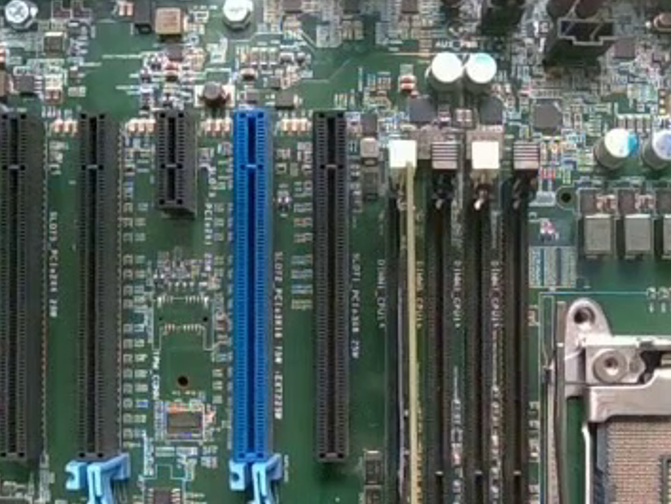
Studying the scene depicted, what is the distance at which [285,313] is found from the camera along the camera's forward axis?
0.201 meters

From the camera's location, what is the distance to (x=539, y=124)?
20.4 centimetres

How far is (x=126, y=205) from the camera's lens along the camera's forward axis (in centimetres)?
20.6

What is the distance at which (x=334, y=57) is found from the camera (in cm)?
20.8

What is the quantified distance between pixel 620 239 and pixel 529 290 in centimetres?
2.8

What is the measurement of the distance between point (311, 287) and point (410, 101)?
0.057 metres

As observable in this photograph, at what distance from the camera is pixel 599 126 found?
0.203m

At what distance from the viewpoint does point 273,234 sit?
0.204 m

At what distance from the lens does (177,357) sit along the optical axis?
0.201 metres

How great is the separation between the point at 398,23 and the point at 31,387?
13.8 cm

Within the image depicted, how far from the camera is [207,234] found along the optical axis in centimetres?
20.5

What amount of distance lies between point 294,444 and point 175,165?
0.080m

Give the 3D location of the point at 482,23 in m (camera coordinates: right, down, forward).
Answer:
(0.040, -0.062, 0.207)

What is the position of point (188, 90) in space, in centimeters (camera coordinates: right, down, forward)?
(-4.0, -4.4, 20.9)

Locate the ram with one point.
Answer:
[412, 370]
